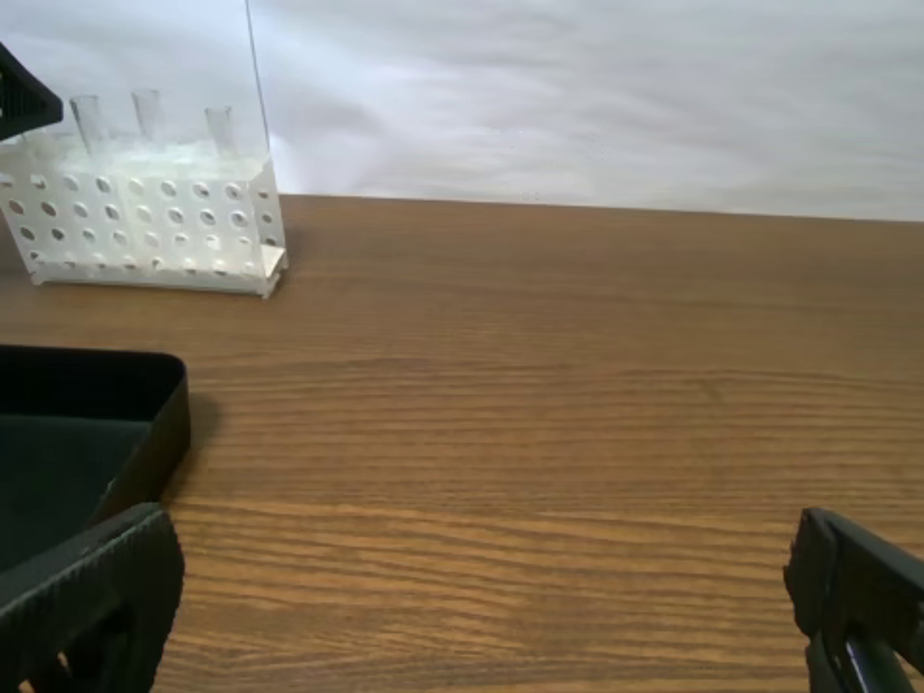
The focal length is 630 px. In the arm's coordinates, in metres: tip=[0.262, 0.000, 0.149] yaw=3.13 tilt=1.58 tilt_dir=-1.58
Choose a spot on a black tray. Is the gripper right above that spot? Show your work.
Black tray: at (29, 436)
Spot straight below the gripper: below the image
Offset right in the image ≈ -0.244 m
Offset up in the image ≈ 0.165 m
Image right, in the arm's axes = (cos(yaw), sin(yaw)) = (cos(3.13), sin(3.13)) = (-1.000, 0.012)
Image up, in the arm's axes = (-sin(yaw), cos(yaw)) = (-0.012, -1.000)
Move = offset right * image right + offset up * image up = -0.244 * (-1.000, 0.012) + 0.165 * (-0.012, -1.000) = (0.242, -0.168) m
Goal = tip + move = (0.262, 0.000) + (0.242, -0.168) = (0.504, -0.168) m
Distance to move = sqrt(0.242^2 + (-0.168)^2) = 0.295 m
Lined up (within 0.02 m)? 0.295 >= 0.02, so no
